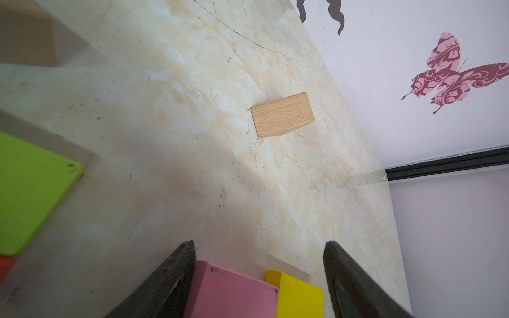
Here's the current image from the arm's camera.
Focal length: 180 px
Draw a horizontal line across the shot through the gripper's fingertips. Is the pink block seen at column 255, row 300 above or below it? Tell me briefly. In the shot, the pink block seen at column 255, row 300 is below the gripper's fingertips.
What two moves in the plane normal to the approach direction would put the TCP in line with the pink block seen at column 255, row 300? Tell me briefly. Adjust 0.000 meters to the left and 0.029 meters down.
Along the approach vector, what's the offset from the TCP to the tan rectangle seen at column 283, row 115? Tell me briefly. Approximately 0.102 meters.
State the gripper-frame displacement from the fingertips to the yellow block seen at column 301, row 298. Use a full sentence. 0.034 meters to the right, 0.064 meters down and 0.010 meters forward to get there.
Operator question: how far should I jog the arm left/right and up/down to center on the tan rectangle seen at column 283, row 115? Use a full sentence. Move 0.026 meters to the right and 0.042 meters up to align with the tan rectangle seen at column 283, row 115.
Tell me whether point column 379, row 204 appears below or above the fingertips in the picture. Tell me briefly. In the picture, point column 379, row 204 is above the fingertips.
